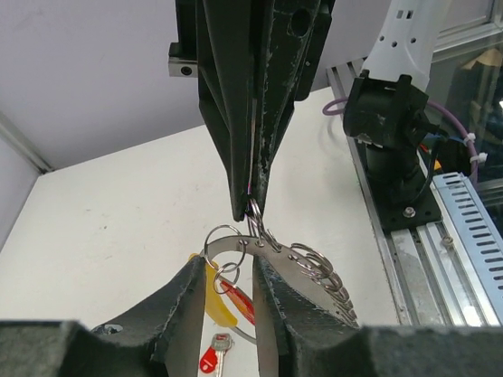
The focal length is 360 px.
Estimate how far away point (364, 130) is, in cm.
40.9
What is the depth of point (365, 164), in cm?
51.0
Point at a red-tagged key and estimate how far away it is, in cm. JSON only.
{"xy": [208, 361], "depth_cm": 42.1}
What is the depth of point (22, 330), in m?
0.034
